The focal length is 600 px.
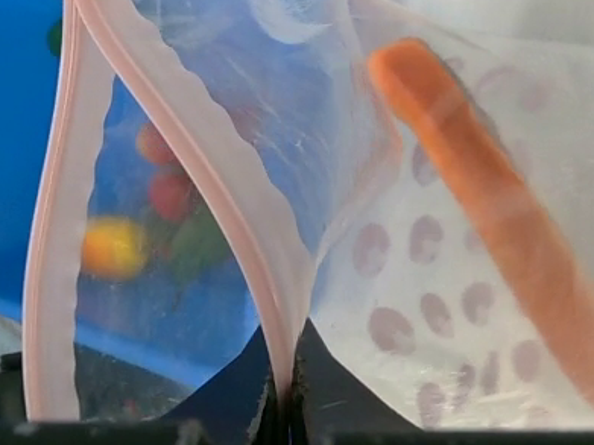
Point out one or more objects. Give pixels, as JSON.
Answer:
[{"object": "pinkish-red zipper strip", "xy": [278, 302]}]

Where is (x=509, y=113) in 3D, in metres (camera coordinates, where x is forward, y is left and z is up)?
(0.395, -0.140, 0.072)

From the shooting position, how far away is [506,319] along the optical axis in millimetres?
405

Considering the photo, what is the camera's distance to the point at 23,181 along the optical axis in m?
0.591

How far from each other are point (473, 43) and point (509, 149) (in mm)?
85

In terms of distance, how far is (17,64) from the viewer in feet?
1.859

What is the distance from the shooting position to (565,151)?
383mm

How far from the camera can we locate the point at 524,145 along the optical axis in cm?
38.8

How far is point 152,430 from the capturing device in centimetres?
4.3

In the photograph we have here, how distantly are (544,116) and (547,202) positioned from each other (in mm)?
57

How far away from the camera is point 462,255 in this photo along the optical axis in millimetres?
420

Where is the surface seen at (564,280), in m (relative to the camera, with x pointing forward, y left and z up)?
(0.379, -0.173, -0.037)

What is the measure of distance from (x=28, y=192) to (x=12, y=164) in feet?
0.103

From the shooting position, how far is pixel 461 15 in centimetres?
43.1
